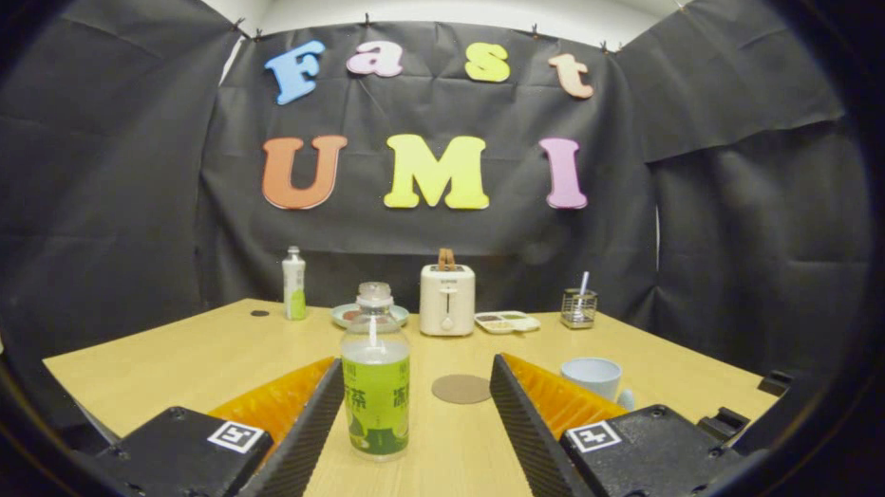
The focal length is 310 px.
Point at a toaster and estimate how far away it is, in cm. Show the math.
Location: (446, 298)
Edge pixels: (420, 292), (475, 293)
Apparent size = √((475 - 420)² + (293 - 292)²) = 55 px
True size ≈ 12.5 cm
Depth = focal length · true size / apparent size = 310 · 12.5 / 55 = 70.5 cm
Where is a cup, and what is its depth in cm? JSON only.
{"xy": [593, 377], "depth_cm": 25.5}
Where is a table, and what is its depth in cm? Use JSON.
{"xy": [177, 357], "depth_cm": 36.3}
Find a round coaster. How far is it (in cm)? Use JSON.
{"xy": [461, 388], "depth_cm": 39.8}
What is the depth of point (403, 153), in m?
0.999
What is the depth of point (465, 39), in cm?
103.7
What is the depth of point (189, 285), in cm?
84.9
